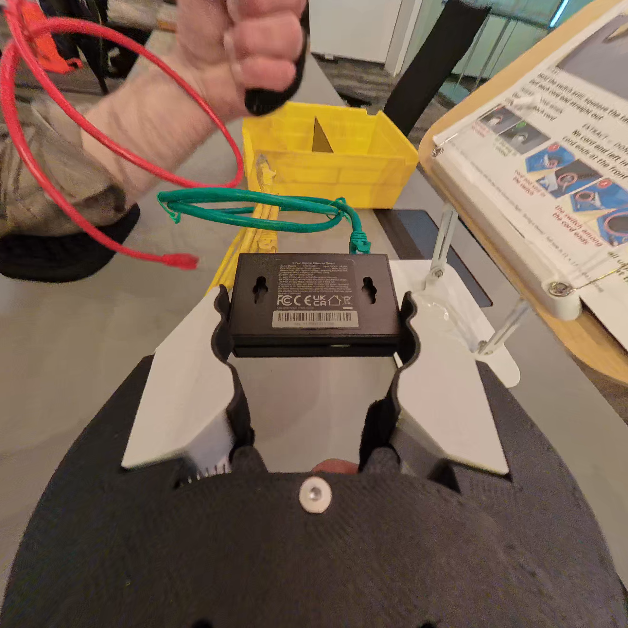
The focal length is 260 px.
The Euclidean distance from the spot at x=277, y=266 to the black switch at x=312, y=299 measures 3 centimetres.
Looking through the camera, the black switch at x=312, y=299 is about 13 centimetres away.
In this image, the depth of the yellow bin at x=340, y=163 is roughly 43 centimetres.
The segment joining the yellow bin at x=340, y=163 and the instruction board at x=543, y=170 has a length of 28 centimetres.
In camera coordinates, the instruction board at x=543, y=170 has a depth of 23 centimetres.
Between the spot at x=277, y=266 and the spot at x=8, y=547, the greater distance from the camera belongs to the spot at x=8, y=547.
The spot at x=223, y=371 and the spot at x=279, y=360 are 23 centimetres apart.
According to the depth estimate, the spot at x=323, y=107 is 53 centimetres from the camera.
